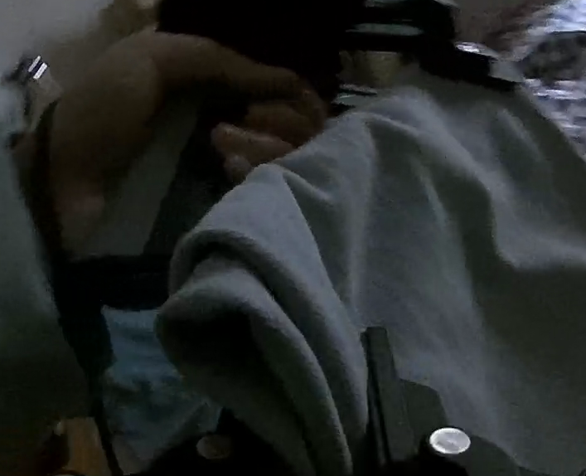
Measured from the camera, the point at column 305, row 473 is 8 centimeters away.
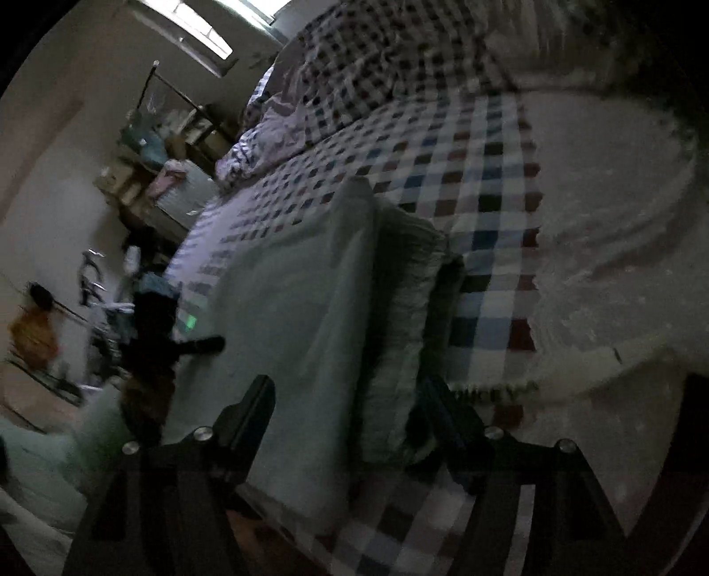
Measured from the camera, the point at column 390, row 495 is 16 centimeters away.
